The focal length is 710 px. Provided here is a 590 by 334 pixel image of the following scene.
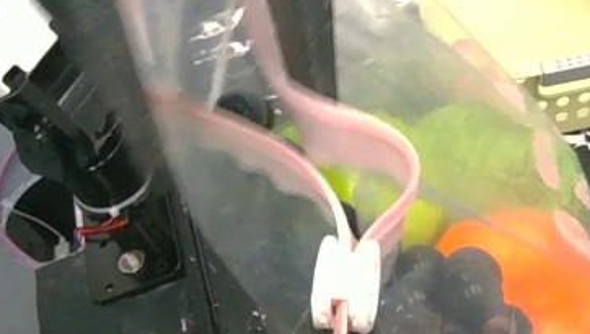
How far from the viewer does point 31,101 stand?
1.455 ft

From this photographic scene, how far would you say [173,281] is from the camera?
0.512 metres

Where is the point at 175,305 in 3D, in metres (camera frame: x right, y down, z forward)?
(-0.083, 0.098, 0.499)

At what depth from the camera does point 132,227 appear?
0.538 meters

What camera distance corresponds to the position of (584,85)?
0.448 meters

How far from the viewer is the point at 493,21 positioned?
22.89 inches

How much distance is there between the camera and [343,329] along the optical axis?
11.3cm

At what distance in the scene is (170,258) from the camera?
517 mm

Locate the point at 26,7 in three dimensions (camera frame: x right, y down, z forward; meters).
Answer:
(-0.161, -0.095, 0.447)

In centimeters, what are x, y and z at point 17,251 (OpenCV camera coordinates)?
(-21.6, 6.7, 56.6)

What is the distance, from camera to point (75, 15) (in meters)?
0.134

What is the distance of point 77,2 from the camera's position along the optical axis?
13.3cm
